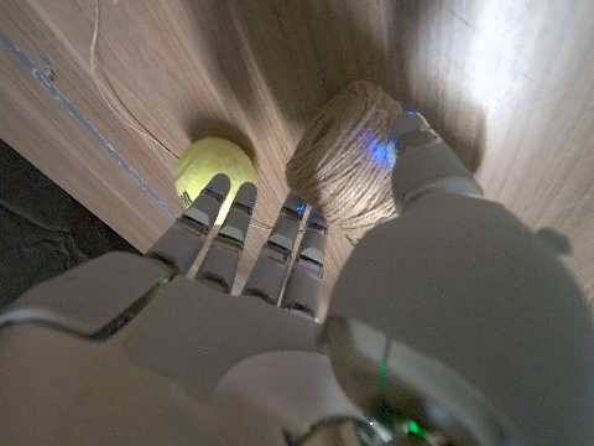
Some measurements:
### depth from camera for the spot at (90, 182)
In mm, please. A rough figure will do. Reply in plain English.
Around 410 millimeters.

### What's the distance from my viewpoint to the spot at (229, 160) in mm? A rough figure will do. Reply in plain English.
209 millimeters or so.

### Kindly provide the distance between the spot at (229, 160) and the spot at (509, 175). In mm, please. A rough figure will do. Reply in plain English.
It comes to 184 millimeters.

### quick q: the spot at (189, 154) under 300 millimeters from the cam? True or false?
true

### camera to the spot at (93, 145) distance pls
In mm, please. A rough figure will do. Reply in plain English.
Close to 321 millimeters.

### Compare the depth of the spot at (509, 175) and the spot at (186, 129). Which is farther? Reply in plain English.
The spot at (186, 129), by depth.

